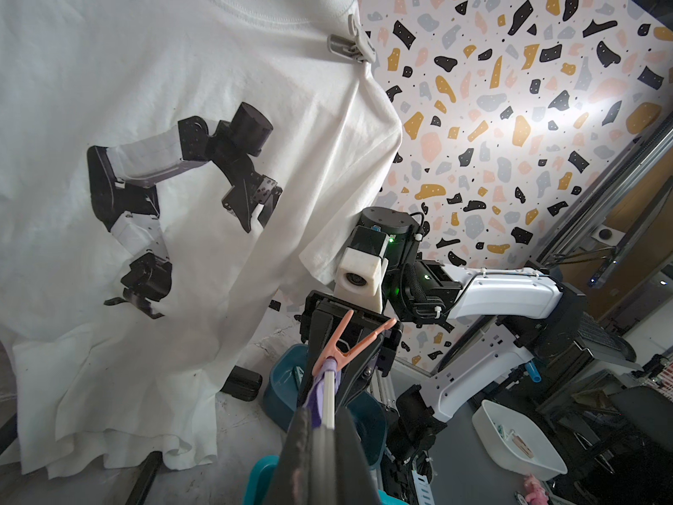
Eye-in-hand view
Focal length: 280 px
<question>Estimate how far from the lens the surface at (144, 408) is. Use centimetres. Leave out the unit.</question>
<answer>38</answer>
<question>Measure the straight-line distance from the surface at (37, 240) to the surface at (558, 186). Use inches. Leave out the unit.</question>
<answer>38</answer>
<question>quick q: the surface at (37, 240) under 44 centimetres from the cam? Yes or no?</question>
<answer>Yes</answer>
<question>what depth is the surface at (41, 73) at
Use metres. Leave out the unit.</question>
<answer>0.21</answer>
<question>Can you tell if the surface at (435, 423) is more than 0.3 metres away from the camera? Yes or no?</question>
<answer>Yes</answer>
